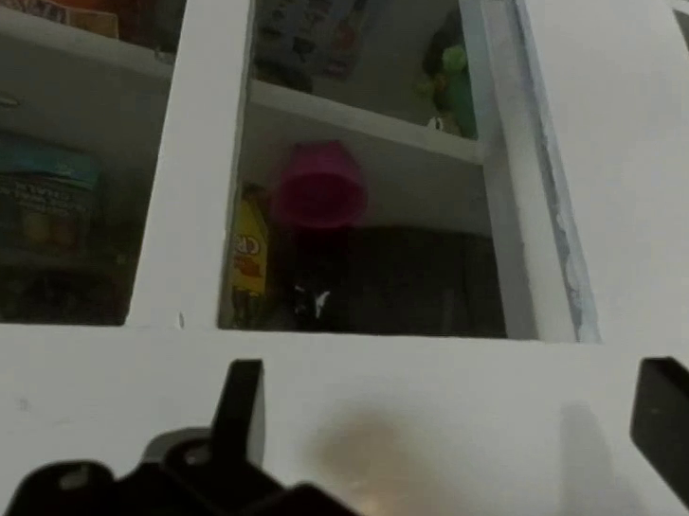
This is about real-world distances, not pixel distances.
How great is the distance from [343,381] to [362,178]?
277 mm

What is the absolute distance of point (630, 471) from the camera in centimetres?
18.3

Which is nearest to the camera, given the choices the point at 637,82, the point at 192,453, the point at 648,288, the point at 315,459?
the point at 192,453

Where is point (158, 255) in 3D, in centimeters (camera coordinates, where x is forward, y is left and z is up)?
(21.4, 5.8, 0.1)

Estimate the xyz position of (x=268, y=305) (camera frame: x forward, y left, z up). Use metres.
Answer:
(0.449, 0.049, -0.031)

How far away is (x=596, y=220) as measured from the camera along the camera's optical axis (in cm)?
23.9

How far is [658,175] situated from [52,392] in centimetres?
21.2

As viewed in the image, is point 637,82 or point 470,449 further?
point 637,82

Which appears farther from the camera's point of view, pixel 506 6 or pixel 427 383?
pixel 506 6

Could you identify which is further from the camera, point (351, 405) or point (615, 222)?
point (615, 222)

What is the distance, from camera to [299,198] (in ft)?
1.507

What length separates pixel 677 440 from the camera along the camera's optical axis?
5.63 inches

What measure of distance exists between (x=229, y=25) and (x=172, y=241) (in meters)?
0.108

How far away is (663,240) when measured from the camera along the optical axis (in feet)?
0.773

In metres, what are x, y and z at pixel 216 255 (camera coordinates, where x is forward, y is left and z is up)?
(0.216, 0.040, 0.001)

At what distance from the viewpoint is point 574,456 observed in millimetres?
184

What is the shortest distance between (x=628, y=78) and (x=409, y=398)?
173 mm

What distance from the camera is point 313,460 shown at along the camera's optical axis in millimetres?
176

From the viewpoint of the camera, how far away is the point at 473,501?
0.573ft

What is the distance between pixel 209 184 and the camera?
0.233m

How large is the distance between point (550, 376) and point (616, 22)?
0.588ft

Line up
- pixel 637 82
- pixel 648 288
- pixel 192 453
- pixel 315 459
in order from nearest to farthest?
pixel 192 453 → pixel 315 459 → pixel 648 288 → pixel 637 82

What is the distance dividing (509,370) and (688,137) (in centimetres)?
13.0
